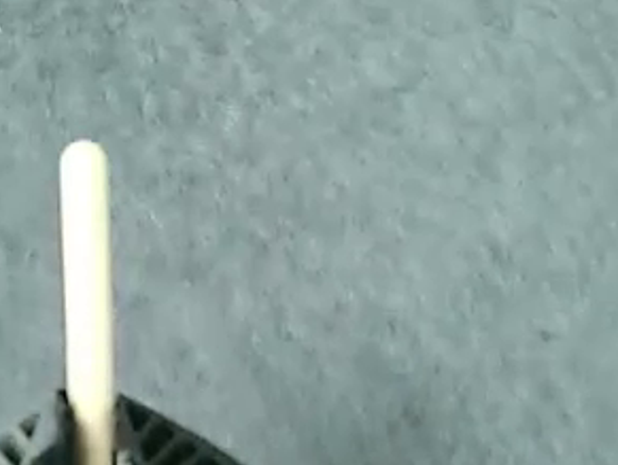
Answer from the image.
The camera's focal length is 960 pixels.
Along the camera's viewing axis, point (255, 400) is 13.2 in out.
Seen from the camera, the grey mat located at (408, 185) lies at a depth of 16.1 in.
Point (498, 434) has a depth from the camera of 14.7 in.
